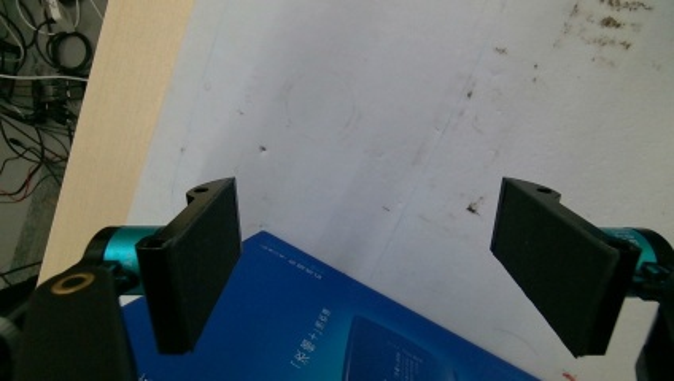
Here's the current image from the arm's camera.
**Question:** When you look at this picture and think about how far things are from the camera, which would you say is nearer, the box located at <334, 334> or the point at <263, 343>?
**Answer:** the point at <263, 343>

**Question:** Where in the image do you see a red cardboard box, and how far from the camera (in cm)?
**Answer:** can't see any red cardboard box

